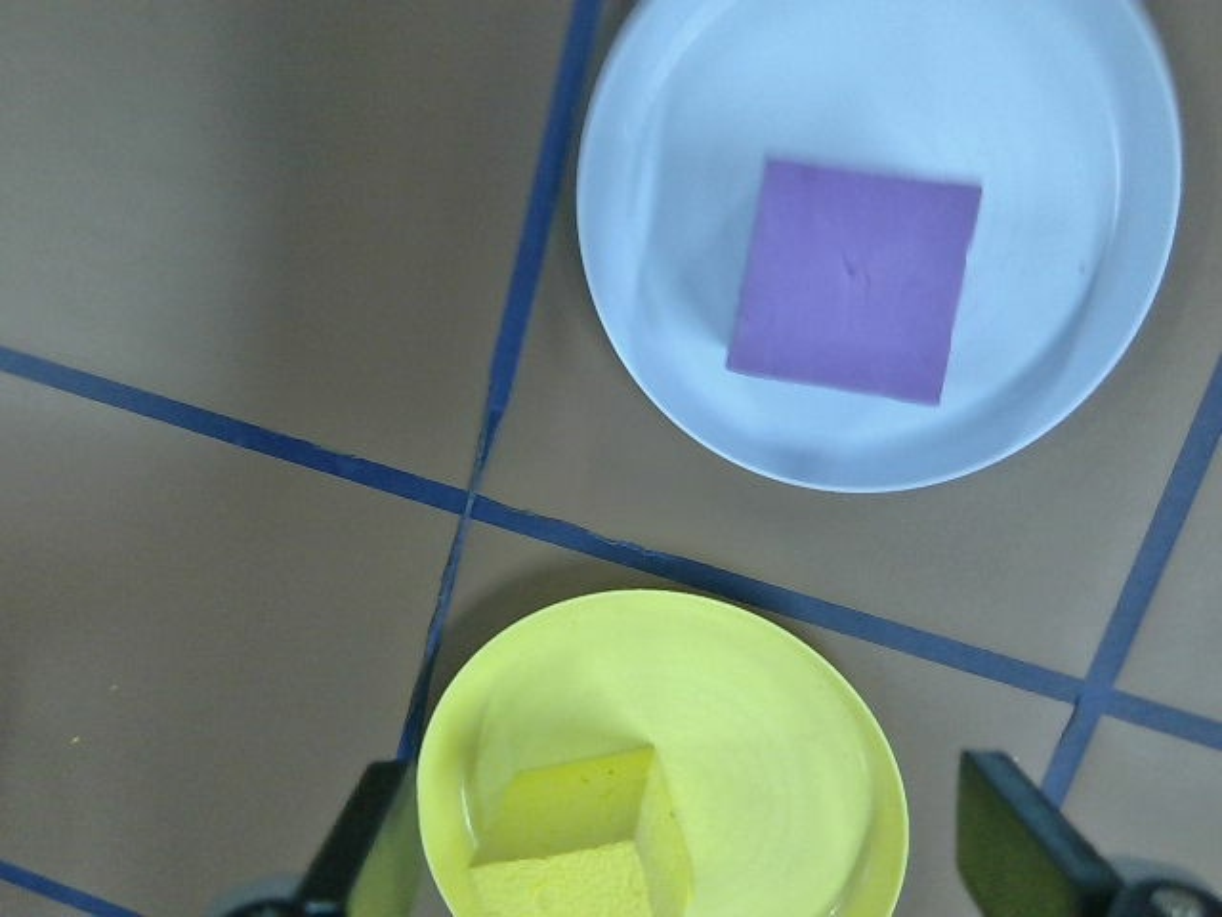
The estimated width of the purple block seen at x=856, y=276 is 68 millimetres.
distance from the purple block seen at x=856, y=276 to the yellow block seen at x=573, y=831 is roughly 214 millimetres
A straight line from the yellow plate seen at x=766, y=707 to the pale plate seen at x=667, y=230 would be 183 millimetres long.
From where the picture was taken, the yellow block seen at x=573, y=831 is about 313 millimetres away.
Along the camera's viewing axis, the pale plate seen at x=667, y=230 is 311 millimetres out.
